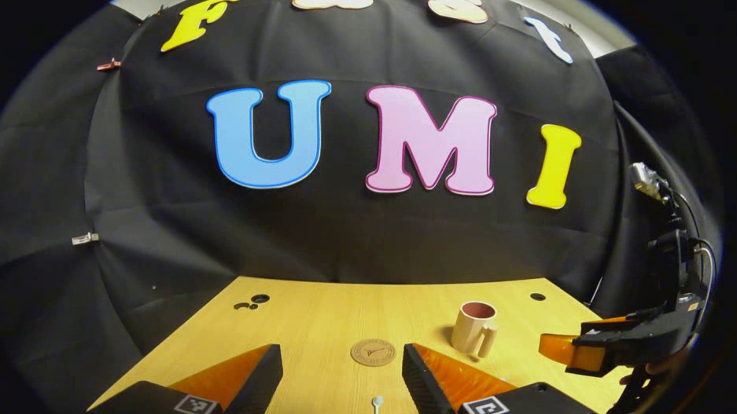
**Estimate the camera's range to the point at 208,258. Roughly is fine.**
0.64 m.

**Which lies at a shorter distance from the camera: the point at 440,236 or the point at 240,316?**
The point at 240,316.

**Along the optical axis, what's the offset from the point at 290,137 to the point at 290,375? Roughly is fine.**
-0.27 m.

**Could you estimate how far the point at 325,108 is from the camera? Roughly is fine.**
0.59 m.

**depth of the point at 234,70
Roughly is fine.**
0.54 m.

